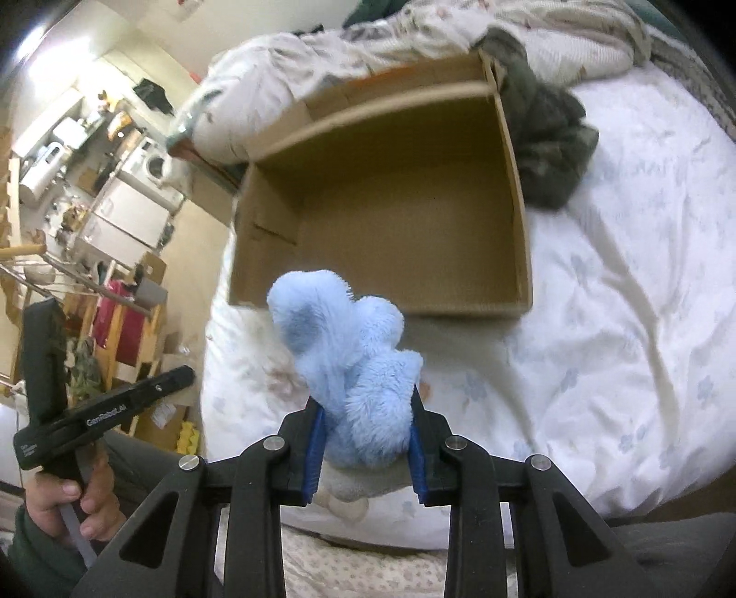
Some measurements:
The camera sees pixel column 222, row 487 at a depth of 0.062 meters.
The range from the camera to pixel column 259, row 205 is 0.305 meters.
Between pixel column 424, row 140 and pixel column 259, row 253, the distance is 0.224 meters.
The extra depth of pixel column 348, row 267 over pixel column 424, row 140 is 0.085 meters.
